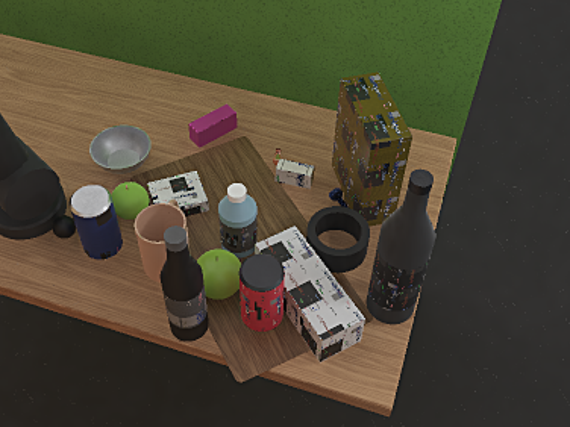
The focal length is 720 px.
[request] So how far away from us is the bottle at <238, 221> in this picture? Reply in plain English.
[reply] The camera is 3.7 ft from the bottle at <238, 221>.
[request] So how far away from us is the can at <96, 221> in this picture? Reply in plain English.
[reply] The camera is 3.7 ft from the can at <96, 221>.
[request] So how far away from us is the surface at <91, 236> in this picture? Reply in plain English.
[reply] The camera is 3.7 ft from the surface at <91, 236>.
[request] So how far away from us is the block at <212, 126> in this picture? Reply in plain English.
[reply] The camera is 4.4 ft from the block at <212, 126>.
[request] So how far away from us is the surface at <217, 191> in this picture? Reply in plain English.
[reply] The camera is 4.2 ft from the surface at <217, 191>.
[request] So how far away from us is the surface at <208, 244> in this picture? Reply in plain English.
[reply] The camera is 4.0 ft from the surface at <208, 244>.
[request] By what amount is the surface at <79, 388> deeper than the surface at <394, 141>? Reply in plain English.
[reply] About 2.1 ft further away.
